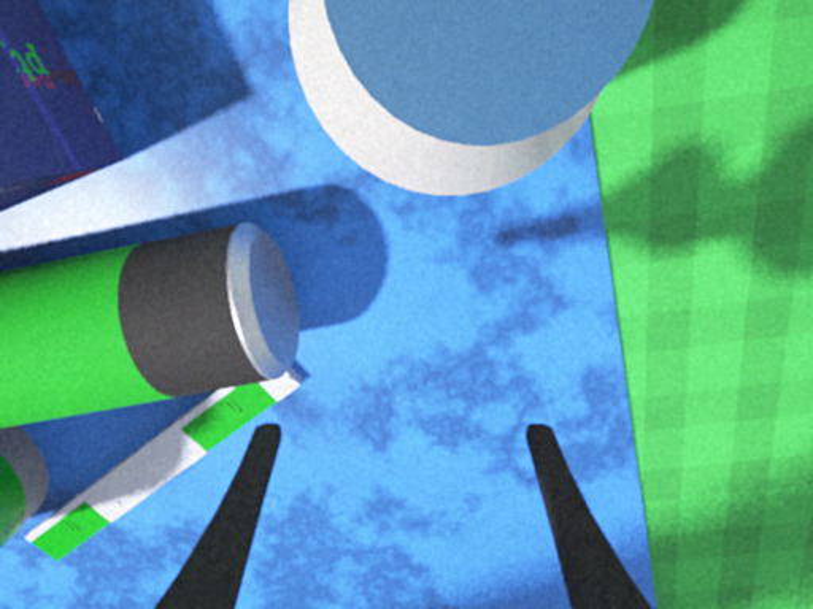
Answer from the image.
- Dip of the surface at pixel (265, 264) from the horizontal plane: 90°
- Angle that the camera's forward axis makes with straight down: 21°
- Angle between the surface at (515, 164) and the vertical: 27°
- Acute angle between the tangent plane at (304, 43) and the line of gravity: 27°
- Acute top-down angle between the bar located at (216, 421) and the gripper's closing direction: 38°
